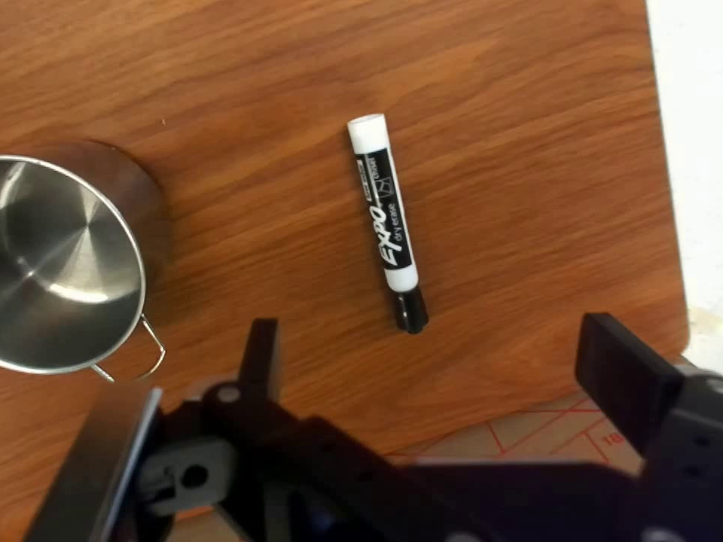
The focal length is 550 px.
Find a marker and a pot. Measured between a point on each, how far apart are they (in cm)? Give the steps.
Marker: pixel (367, 126), depth ≈ 26.8 cm
Pot: pixel (32, 224), depth ≈ 29.0 cm
Offset across the image ≈ 18.0 cm
Depth offset = 29.0 − 26.8 = 2.2 cm
Total distance = √(offset across the image² + depth offset²) = √(18.0² + 2.2²) = 18.1 cm
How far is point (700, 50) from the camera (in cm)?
27.9
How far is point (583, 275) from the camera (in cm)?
32.1
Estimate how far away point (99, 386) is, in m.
0.329
